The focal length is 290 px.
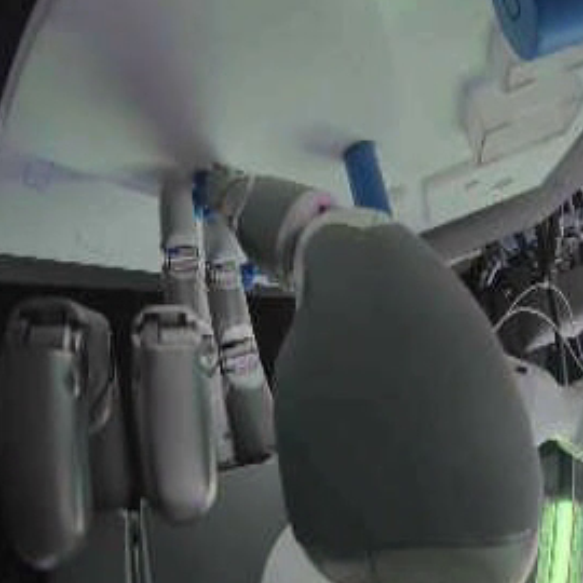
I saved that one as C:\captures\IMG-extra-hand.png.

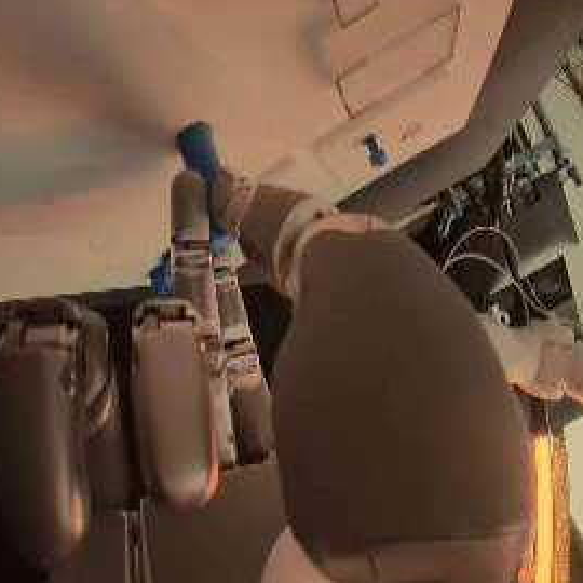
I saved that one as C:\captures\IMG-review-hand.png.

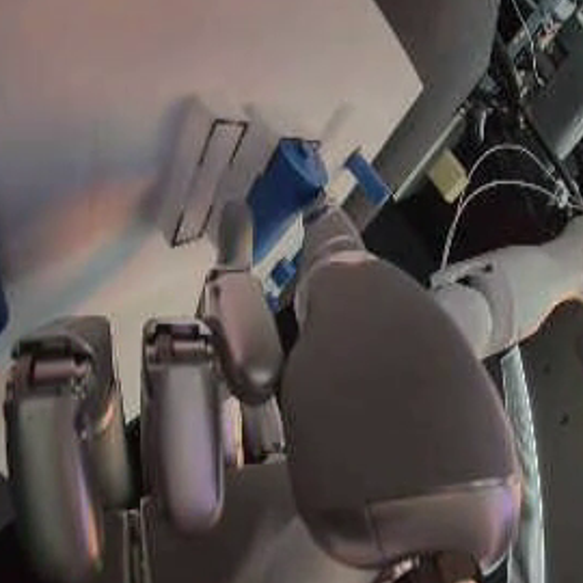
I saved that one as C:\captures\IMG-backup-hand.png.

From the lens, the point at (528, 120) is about 21.2 inches away.
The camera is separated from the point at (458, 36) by 9.9 inches.
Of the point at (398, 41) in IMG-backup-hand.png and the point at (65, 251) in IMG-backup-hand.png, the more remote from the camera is the point at (398, 41) in IMG-backup-hand.png.
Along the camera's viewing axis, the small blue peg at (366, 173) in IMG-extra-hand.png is 4.9 inches out.
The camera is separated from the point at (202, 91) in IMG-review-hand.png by 4.4 inches.
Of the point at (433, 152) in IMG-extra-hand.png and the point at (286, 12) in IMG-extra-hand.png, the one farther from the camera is the point at (433, 152) in IMG-extra-hand.png.
